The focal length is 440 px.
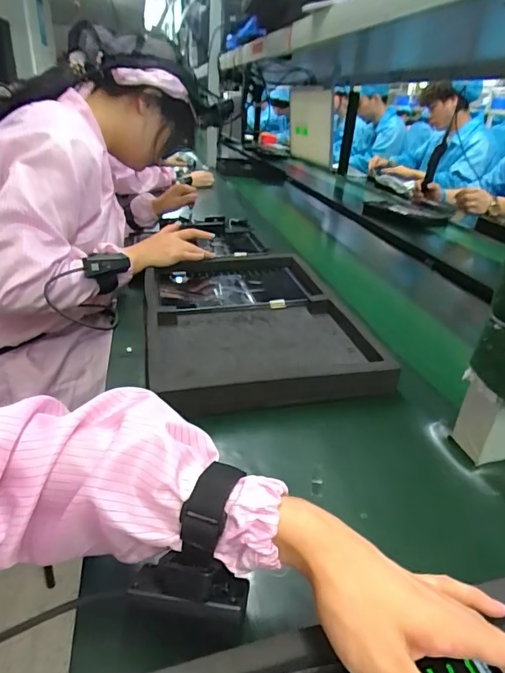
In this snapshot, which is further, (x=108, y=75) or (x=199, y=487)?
(x=108, y=75)

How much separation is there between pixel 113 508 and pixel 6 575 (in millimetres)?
1033

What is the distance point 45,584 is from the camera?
3.412 feet

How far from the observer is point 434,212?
1.677m

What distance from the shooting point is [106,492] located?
257mm

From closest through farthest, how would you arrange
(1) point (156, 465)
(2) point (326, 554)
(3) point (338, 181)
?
(2) point (326, 554) → (1) point (156, 465) → (3) point (338, 181)

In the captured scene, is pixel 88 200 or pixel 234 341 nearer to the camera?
pixel 234 341

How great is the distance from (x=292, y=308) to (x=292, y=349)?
133mm

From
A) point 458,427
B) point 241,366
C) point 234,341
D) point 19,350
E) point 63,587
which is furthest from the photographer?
point 63,587

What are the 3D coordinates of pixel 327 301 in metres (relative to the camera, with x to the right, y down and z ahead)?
(0.116, -0.054, 0.681)

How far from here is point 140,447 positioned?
267 millimetres

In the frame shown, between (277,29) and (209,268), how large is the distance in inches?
28.97

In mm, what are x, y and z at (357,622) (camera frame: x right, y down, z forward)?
(53, 144, 220)

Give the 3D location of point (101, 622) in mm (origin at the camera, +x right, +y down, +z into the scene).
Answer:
(-102, 192, 297)

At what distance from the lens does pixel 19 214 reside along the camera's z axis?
0.643 metres

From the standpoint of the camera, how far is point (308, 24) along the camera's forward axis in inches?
37.16

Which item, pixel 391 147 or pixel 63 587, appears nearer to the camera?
pixel 63 587

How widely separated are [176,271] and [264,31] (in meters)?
0.892

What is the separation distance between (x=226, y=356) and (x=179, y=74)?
63.9 centimetres

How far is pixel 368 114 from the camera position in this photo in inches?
96.06

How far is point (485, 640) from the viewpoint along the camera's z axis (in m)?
0.224

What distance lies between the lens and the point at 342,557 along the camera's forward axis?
0.239 m

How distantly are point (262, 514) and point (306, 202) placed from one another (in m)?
1.603
